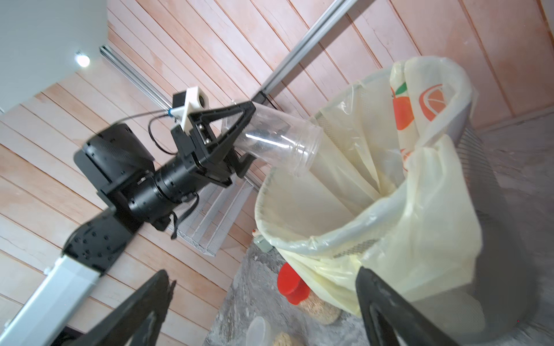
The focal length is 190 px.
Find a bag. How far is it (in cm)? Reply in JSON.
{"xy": [402, 221], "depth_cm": 12.2}
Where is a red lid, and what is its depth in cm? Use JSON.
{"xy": [293, 287], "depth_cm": 35.3}
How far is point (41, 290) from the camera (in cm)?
24.1
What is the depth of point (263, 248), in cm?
70.3
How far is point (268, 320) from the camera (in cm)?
52.1
